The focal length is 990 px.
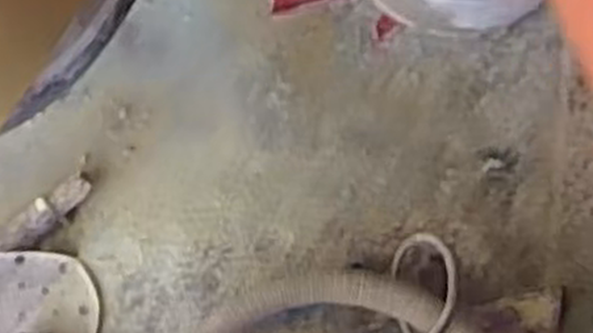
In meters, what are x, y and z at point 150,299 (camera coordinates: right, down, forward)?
(-0.139, 0.127, 0.935)

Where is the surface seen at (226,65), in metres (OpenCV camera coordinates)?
(-0.068, -0.098, 0.982)

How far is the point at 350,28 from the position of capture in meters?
0.991

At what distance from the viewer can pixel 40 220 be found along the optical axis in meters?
0.927

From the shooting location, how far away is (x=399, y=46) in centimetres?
98.1

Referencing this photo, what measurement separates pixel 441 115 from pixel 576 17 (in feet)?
1.995

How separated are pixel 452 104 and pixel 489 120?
0.039m

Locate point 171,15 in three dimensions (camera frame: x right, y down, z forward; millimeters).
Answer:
(-123, -148, 989)

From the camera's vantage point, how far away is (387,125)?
968mm

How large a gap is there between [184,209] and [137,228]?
4.9 centimetres

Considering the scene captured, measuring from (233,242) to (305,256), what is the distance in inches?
2.78

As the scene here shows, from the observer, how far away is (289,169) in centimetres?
96.2

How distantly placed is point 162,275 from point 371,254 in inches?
7.95

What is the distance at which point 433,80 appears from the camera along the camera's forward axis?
3.192 ft

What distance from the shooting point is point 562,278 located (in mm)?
938

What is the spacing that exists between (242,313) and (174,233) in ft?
0.405

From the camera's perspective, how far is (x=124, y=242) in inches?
37.35

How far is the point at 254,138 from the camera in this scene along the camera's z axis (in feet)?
3.179
